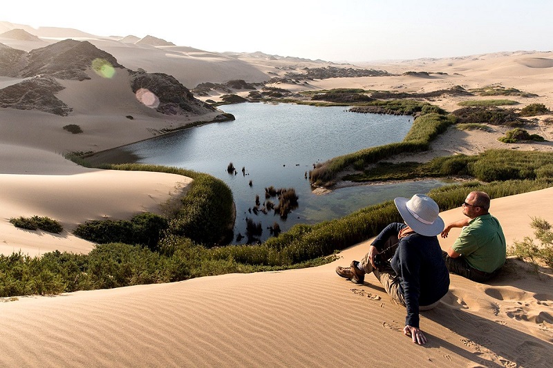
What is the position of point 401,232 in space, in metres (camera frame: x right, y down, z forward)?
(1.61, 0.63, 4.18)

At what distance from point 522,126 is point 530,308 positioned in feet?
96.9

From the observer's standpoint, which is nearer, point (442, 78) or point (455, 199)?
point (455, 199)

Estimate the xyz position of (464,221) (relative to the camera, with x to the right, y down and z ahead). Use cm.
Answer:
(328, 67, 566)

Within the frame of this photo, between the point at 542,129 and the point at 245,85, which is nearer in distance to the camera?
the point at 542,129

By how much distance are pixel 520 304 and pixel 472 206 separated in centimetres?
145

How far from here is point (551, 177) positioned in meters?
14.3

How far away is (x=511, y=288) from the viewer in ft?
15.5

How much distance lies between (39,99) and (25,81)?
2.93 meters

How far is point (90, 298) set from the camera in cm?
429

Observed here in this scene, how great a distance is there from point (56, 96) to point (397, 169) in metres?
35.1

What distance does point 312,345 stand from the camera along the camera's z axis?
353 centimetres

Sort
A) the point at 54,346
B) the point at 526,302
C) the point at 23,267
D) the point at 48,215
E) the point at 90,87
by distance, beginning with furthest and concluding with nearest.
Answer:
the point at 90,87
the point at 48,215
the point at 23,267
the point at 526,302
the point at 54,346

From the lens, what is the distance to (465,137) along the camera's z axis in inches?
1013

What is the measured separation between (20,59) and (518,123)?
2322 inches

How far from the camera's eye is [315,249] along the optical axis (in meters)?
9.52

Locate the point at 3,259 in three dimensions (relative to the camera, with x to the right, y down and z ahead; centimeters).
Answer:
(-490, 137, 582)

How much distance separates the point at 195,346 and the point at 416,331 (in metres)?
2.44

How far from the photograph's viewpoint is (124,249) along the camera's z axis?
28.1 feet

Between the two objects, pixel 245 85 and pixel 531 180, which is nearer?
pixel 531 180

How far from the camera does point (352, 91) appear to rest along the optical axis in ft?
202

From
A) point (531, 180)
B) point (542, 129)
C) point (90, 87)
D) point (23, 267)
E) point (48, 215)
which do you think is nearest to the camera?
point (23, 267)

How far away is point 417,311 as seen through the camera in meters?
3.71
